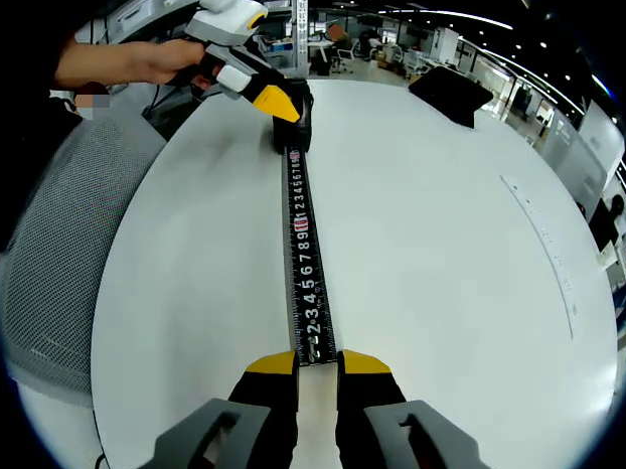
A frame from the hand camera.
Input: Which is farther out, the spot at (326,205) or the spot at (368,69)?
Output: spot at (368,69)
Input: So which is further, the spot at (453,345) or the spot at (325,214)?
Output: spot at (325,214)
Input: distance from camera to the spot at (351,74)? (in cm) Roughly is fine. Digits only.
Output: 307
Input: I'd like the distance from the camera to the spot at (419,294). (in cm) Roughly is fine. Digits only.
Output: 14
Input: Estimate the real-world distance between the spot at (419,294) and the spot at (465,334). (in cm) Roughly is fine. Digits only.
Output: 5
Input: How far off is the spot at (465,334) from whoever took this picture? (in cm) Roughly is fine. Digits only.
Output: 12
Input: Distance, the spot at (453,345) to the spot at (325,214)? (in cm) Roughly is fine. Digits only.
Output: 15
